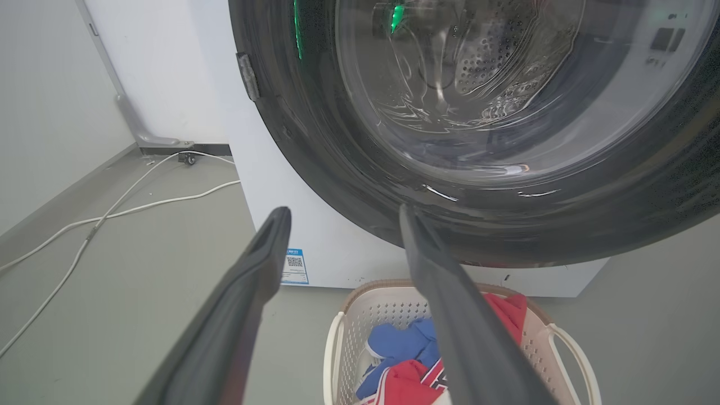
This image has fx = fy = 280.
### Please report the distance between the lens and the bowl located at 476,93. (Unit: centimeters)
This image doesn't seem to have a bowl in it.

### Is the surface at 359,104 nearer the camera than the surface at 648,273 is?
yes

